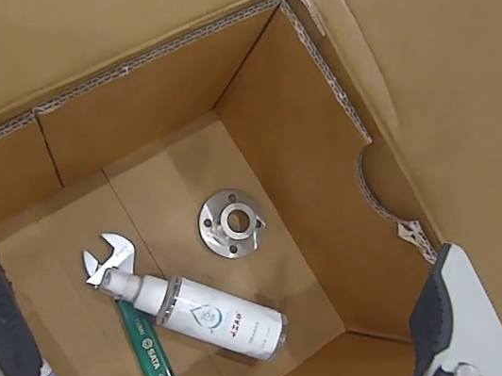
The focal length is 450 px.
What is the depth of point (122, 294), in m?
0.29
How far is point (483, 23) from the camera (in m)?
0.19
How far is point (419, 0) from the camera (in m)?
0.20
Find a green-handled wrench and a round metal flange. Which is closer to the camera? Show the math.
Green-handled wrench: pixel (149, 351), depth ≈ 30.2 cm
Round metal flange: pixel (228, 217), depth ≈ 33.3 cm
Depths: 30.2 < 33.3
Closer: green-handled wrench
